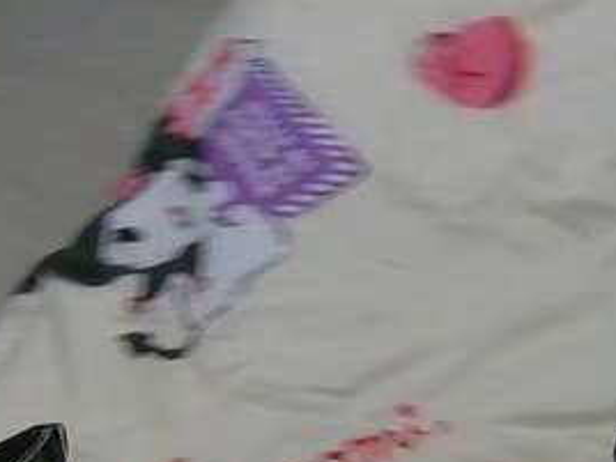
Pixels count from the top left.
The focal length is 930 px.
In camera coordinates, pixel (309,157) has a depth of 0.561 m.
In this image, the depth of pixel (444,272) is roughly 0.497 m.
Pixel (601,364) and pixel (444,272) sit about 0.094 m from each other.
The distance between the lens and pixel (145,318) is 0.512 m.
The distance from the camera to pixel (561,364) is 0.447 m.
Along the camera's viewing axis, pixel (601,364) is 0.443 m out.
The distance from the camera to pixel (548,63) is 0.570 m.
